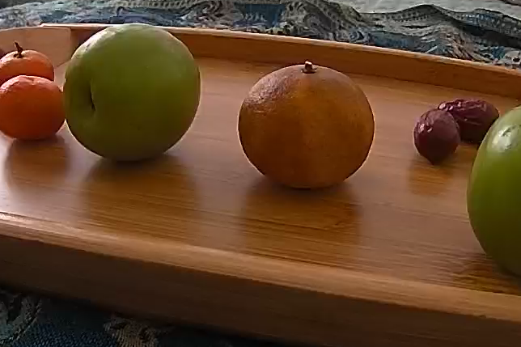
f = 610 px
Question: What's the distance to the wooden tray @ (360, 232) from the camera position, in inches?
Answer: 8.6 inches or so.

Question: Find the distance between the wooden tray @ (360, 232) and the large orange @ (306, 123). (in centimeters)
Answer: Roughly 4.4 centimeters in a straight line.

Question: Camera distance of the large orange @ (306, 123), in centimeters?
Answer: Around 21.3 centimeters.

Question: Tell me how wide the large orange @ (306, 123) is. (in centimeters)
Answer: My estimate is 5.1 centimeters.

